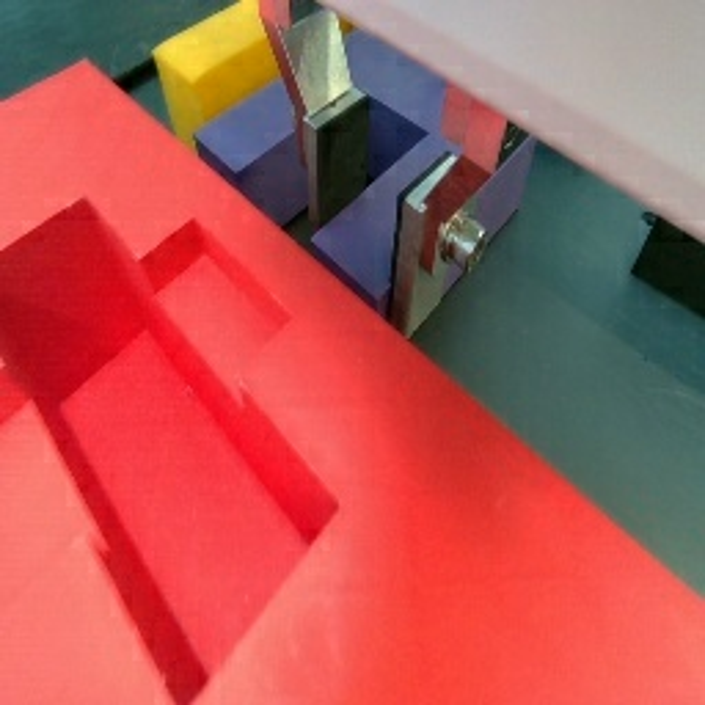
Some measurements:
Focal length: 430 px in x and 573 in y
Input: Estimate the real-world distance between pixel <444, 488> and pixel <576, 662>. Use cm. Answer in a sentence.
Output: The distance from pixel <444, 488> to pixel <576, 662> is 3 cm.
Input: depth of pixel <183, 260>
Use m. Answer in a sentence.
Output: Measured from the camera, pixel <183, 260> is 0.12 m away.
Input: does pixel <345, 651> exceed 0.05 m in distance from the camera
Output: yes
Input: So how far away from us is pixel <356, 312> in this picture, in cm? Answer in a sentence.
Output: In camera coordinates, pixel <356, 312> has a depth of 10 cm.
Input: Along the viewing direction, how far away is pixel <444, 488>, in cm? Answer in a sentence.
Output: In camera coordinates, pixel <444, 488> has a depth of 8 cm.
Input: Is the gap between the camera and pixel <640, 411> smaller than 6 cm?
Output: no
